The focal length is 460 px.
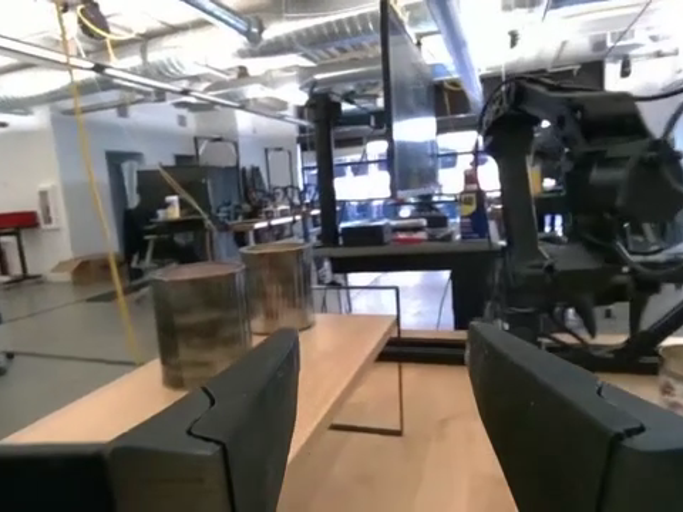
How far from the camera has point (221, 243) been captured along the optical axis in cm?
464.5

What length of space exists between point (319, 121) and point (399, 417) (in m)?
0.833

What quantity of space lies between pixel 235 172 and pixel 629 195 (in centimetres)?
481.8

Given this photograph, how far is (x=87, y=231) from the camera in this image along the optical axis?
5.402m

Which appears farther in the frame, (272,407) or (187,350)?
(187,350)

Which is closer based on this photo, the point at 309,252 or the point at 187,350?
the point at 187,350

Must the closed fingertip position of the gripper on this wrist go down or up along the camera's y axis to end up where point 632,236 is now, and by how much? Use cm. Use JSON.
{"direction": "up", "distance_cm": 3.9}

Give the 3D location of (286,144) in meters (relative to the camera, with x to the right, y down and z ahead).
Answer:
(-0.627, -1.269, 5.244)

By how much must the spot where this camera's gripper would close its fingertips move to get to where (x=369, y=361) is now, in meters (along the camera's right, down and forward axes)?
(0.015, 0.074, 0.301)

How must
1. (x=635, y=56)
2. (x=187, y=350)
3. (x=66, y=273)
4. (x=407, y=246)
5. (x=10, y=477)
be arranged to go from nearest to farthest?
(x=10, y=477), (x=187, y=350), (x=407, y=246), (x=635, y=56), (x=66, y=273)

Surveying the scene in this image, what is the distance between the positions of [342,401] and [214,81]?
17.747 feet

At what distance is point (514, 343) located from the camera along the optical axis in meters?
0.092

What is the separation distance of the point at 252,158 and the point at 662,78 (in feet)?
14.628

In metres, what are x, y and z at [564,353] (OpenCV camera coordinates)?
(0.347, 0.152, 0.717)

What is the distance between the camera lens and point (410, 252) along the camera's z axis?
109.3 centimetres

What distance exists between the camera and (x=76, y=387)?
2.938 meters

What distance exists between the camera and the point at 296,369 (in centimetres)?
9.9

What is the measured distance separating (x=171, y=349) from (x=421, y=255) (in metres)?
0.809

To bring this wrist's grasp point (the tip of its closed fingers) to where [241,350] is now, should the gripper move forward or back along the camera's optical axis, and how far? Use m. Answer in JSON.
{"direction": "forward", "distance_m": 0.256}

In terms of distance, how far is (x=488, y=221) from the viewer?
1.086 meters

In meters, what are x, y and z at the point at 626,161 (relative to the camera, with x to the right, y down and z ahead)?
(0.264, -0.088, 0.427)

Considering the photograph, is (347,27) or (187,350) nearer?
(187,350)

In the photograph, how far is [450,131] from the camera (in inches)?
178.06

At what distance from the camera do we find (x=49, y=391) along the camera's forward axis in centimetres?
287.9

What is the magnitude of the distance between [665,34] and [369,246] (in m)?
5.203

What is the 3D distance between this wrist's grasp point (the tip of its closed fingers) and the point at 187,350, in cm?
27.0

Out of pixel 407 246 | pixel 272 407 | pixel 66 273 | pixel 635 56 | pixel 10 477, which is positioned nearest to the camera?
pixel 10 477
